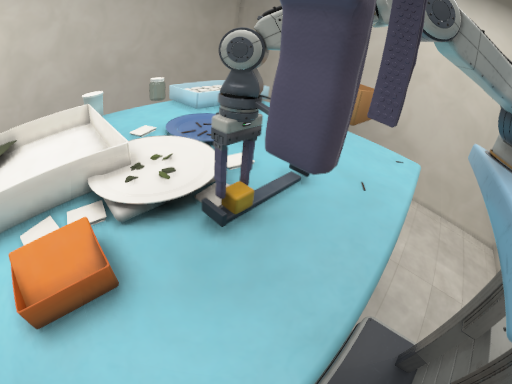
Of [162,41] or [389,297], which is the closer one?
[389,297]

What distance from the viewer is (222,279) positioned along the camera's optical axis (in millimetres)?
330

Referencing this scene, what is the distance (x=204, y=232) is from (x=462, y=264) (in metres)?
2.080

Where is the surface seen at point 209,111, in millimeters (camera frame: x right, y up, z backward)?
(-210, 364, -1010)

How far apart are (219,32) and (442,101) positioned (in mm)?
2699

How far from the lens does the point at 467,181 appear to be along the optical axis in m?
1.581

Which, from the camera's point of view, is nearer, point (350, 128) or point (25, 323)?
point (25, 323)

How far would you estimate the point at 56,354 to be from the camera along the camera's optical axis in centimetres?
17.1

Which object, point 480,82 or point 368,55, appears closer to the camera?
point 480,82

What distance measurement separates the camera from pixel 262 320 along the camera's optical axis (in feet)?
0.925

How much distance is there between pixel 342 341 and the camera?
0.266m

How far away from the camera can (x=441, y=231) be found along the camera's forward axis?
167.9 cm

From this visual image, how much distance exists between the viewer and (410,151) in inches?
75.69

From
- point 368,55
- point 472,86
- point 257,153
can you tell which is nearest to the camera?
point 257,153

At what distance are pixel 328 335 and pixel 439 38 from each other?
440 millimetres

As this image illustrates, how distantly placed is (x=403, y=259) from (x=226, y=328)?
157.0cm

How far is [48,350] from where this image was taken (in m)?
0.170

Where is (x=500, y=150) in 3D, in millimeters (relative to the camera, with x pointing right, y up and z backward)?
(546, 93, -316)

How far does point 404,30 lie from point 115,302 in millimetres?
402

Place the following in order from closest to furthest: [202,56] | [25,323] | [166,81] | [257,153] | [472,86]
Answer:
[25,323], [257,153], [472,86], [166,81], [202,56]

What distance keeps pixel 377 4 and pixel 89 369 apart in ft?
1.921

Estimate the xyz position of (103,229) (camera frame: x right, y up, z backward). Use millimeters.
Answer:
(-281, -69, -368)

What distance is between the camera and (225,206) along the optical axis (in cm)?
44.1
